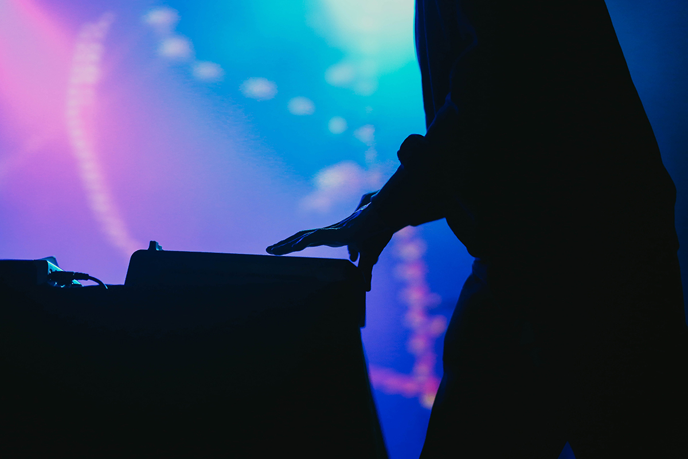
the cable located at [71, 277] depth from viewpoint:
22.5 in.
